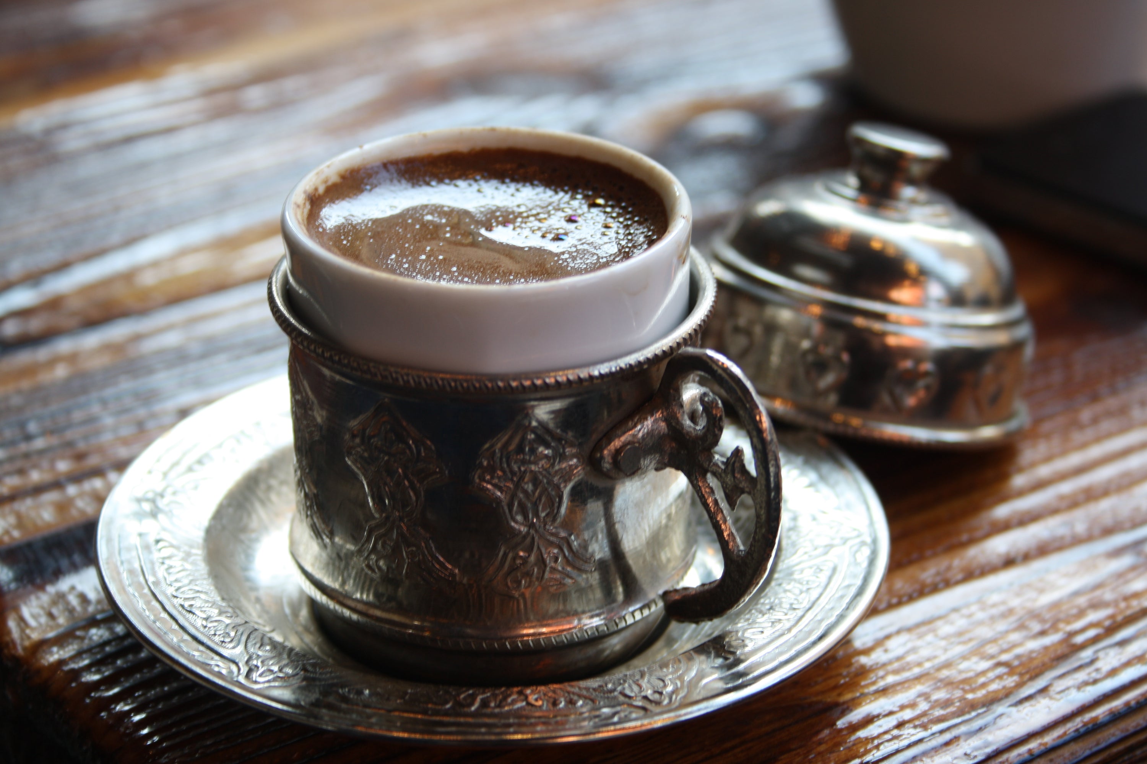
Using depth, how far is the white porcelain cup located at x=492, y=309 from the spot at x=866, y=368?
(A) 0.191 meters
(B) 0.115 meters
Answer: (B)
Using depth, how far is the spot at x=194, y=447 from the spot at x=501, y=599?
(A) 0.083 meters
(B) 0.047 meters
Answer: (A)
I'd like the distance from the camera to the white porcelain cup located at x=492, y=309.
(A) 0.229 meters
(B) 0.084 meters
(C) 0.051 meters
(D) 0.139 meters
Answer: (A)
